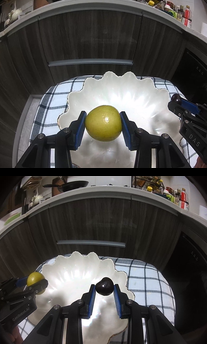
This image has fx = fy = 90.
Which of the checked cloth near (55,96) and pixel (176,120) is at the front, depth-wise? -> pixel (176,120)
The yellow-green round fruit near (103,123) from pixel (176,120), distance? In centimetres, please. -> about 20.6 centimeters
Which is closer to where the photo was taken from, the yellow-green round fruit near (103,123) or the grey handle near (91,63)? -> the yellow-green round fruit
